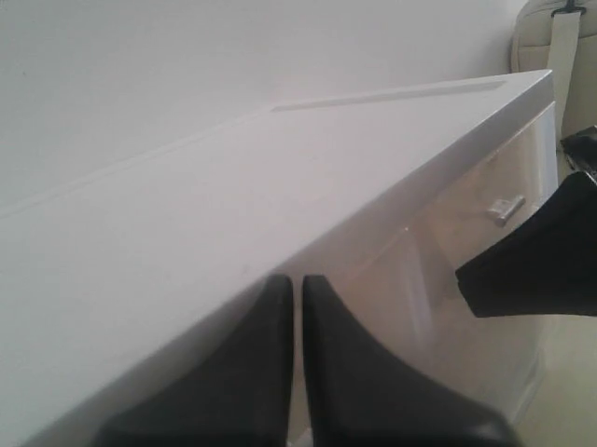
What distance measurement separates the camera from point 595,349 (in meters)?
0.375

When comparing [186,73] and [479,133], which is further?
[186,73]

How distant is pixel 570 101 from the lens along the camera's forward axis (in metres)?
0.807

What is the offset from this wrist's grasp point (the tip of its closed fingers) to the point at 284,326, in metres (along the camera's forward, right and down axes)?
(-0.029, -0.004, -0.007)

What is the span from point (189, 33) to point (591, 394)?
0.401m

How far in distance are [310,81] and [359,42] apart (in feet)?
0.313

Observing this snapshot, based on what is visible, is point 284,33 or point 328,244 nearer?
point 328,244

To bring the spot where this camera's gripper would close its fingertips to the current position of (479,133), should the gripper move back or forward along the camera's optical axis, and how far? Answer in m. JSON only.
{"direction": "forward", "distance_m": 0.086}

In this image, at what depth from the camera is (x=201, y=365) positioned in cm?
7.3

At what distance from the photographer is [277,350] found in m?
0.078

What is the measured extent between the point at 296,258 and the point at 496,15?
2.675ft

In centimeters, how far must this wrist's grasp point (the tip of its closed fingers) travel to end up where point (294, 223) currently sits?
3.9

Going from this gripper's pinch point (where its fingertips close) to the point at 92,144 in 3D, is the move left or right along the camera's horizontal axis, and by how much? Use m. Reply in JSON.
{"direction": "left", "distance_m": 0.139}

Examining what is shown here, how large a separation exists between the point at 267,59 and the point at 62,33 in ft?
0.567

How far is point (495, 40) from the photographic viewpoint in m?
0.804

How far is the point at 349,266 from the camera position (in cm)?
14.8

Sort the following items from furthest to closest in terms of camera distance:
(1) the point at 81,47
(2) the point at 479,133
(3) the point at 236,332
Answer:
(1) the point at 81,47, (2) the point at 479,133, (3) the point at 236,332

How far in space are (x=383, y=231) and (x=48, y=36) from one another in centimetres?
24.7

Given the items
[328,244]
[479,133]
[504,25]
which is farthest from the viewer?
[504,25]

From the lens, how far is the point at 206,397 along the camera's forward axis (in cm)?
6.2

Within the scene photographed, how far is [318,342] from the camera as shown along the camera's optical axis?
82 millimetres

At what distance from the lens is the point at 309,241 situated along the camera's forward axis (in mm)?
134

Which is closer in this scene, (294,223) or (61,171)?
(294,223)

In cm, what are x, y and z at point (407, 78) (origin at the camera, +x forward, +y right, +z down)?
(59.8, 14.3, -16.1)

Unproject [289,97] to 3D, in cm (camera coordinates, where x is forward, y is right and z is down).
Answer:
(44.0, -0.7, -10.1)

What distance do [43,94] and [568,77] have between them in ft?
2.665

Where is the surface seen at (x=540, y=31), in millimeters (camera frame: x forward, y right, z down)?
(822, 432, -305)
